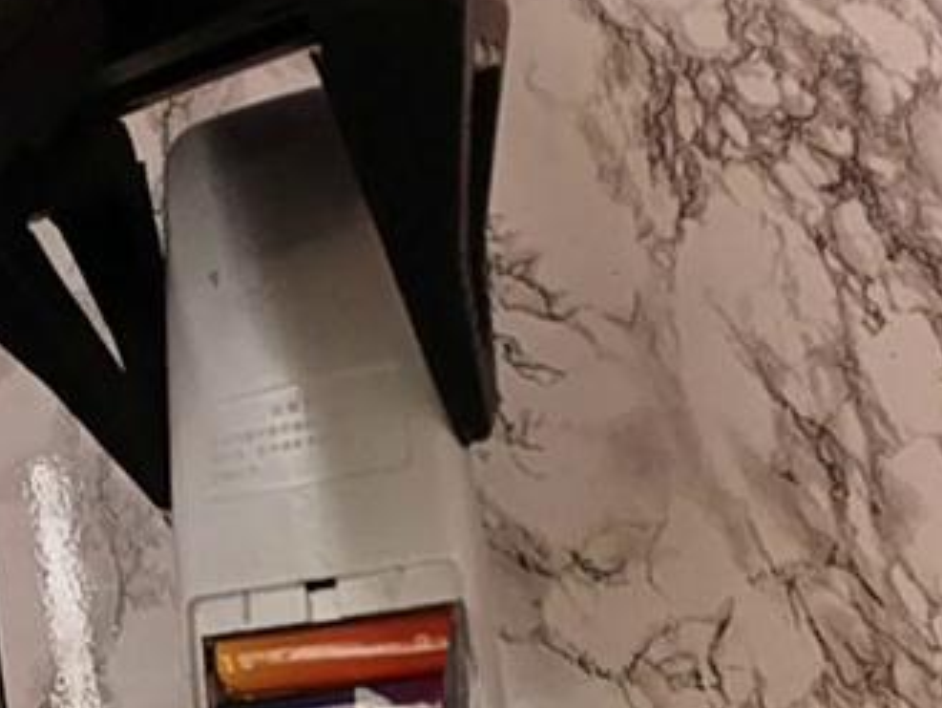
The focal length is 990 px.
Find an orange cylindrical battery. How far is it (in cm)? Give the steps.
Pixel: (393, 646)
Opposite edges: (213, 671), (449, 639)
Size in pixels = √((449 - 213)² + (671 - 639)²) = 238 px
True size ≈ 4.1 cm
Distance = focal length · true size / size in pixels = 990 · 4.1 / 238 = 17.1 cm
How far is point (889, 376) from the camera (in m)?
0.36
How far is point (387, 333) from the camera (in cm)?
16.5
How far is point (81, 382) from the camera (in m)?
0.16
